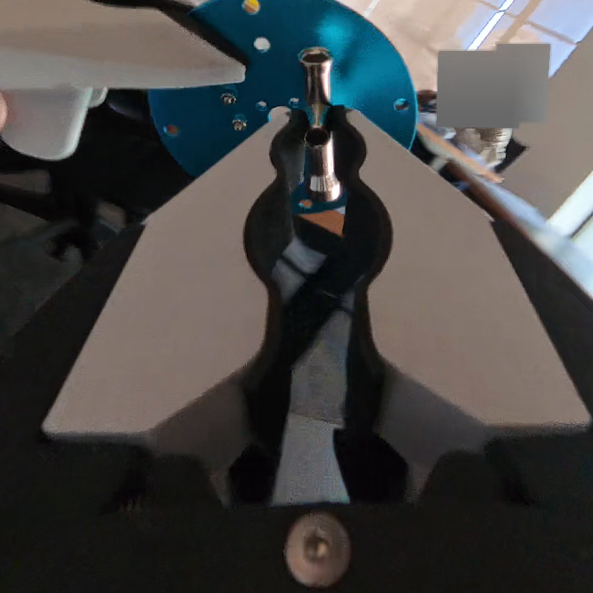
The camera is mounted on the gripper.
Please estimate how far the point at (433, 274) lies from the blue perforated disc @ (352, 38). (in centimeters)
About 8.1 cm
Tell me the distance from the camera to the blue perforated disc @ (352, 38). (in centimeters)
About 13.4 cm
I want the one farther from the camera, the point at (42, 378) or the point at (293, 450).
The point at (293, 450)
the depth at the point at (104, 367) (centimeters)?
About 7.7 cm
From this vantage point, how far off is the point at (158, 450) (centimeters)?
About 7.0 cm
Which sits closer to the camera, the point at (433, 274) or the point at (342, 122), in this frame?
The point at (433, 274)
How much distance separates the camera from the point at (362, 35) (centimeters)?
About 13.3 cm
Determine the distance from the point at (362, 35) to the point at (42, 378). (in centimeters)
About 10.8 cm
